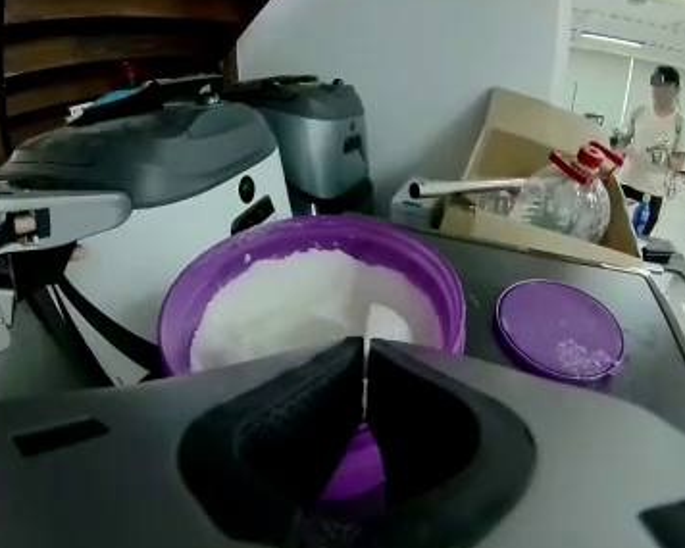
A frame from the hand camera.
Between pixel [355, 200] and pixel [560, 166], the one more in the foreground is pixel [560, 166].
Checking pixel [243, 39] against pixel [472, 300], the one with less depth is pixel [472, 300].
Along the camera's viewing axis, pixel [231, 129] is 0.469 m out.
From the viewpoint of this photo, pixel [135, 335] is 0.467 m away.
Looking through the camera, pixel [443, 300] is about 0.164 m away.
